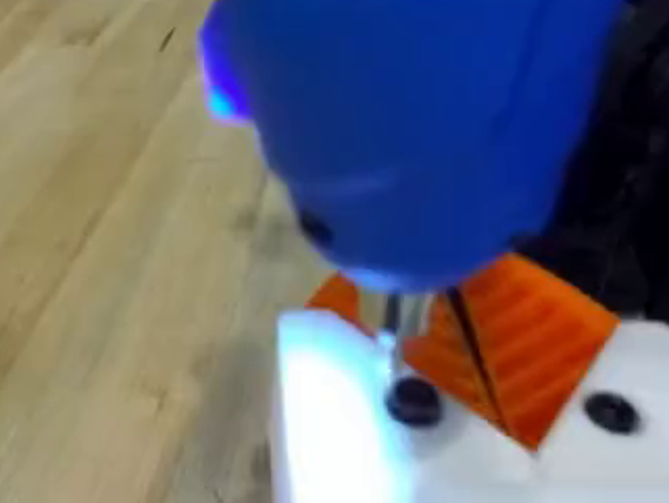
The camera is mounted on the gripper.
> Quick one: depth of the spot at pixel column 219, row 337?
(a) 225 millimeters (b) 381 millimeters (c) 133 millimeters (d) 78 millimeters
(b) 381 millimeters
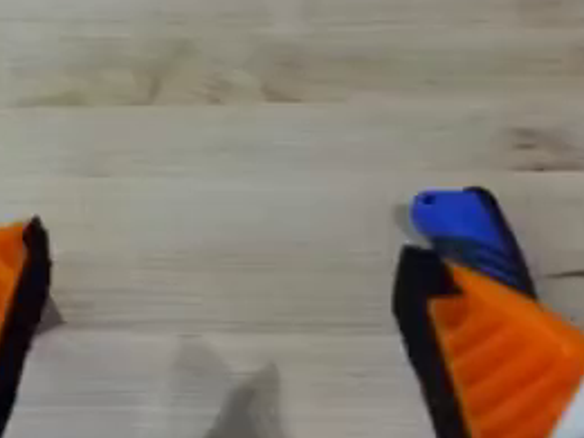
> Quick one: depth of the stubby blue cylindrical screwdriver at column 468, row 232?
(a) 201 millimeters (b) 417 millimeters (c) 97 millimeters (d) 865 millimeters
(b) 417 millimeters
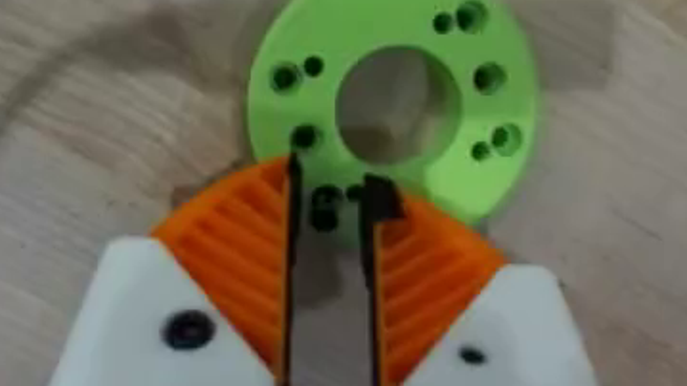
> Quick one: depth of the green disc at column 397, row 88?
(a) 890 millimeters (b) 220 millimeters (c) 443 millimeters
(b) 220 millimeters
